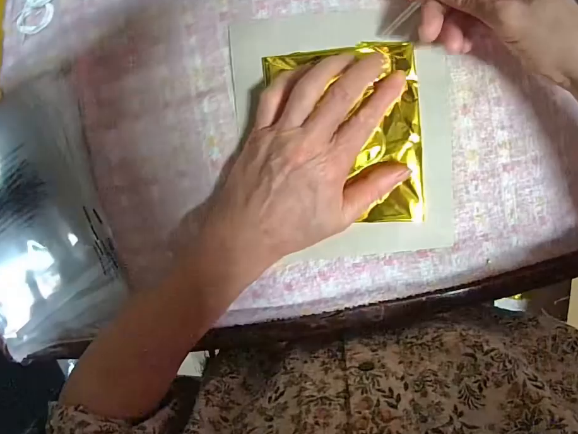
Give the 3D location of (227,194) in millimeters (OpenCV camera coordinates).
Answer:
(-46, -16, 288)

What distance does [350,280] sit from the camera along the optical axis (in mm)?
314

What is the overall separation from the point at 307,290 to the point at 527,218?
0.658 ft

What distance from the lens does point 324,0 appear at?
26.8 cm

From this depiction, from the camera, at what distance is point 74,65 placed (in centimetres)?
28.4

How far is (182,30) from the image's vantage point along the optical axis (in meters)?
0.281

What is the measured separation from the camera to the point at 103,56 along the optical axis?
0.283 metres

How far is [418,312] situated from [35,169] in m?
0.365

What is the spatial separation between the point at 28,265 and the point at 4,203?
6.4 centimetres

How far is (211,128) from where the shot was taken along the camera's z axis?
0.979ft

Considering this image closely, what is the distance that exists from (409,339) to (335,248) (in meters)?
0.100

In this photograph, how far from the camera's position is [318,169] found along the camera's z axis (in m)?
0.259

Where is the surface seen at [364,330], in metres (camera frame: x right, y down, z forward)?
(0.063, 0.097, 0.319)

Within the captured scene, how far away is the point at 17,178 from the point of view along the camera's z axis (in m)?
0.301

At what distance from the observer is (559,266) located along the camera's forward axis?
0.978 ft

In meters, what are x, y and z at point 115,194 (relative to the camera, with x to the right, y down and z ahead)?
(-0.151, -0.019, 0.312)

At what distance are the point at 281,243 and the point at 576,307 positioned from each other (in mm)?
1002
